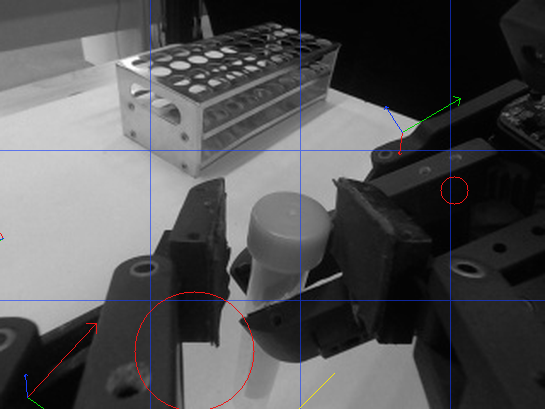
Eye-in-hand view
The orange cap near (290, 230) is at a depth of 93 mm.
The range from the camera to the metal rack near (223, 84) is 312 mm.
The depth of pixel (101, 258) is 247 mm.
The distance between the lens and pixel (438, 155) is 126 mm.
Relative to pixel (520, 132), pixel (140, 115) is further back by 216 mm.
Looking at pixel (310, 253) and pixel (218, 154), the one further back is pixel (218, 154).
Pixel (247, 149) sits 376 mm from the camera.
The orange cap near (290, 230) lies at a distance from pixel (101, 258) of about 200 mm.
